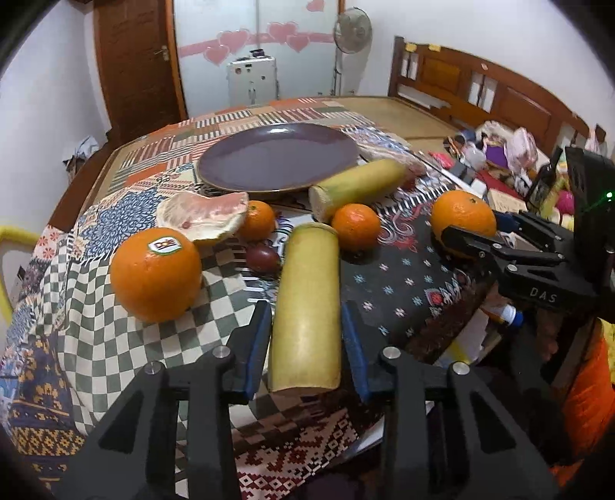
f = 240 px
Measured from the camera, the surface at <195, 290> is 5.5 inches away.
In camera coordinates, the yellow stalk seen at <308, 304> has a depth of 4.3 inches.
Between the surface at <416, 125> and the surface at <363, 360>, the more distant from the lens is the surface at <416, 125>.
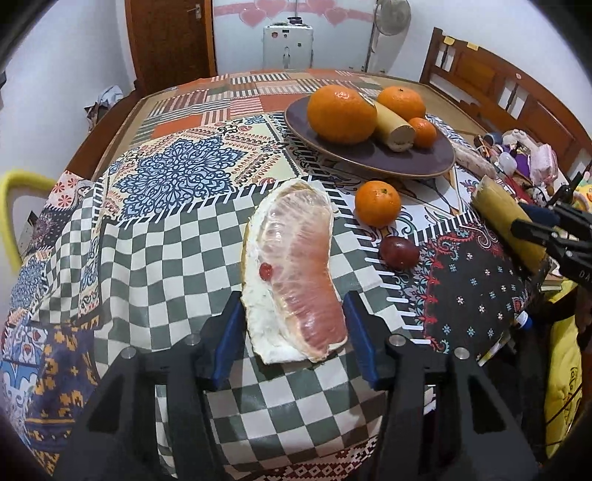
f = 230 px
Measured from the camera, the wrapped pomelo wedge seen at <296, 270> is 4.5 inches away.
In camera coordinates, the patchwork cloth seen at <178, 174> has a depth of 7.7 inches.
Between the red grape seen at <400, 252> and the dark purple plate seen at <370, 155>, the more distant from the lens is the dark purple plate.
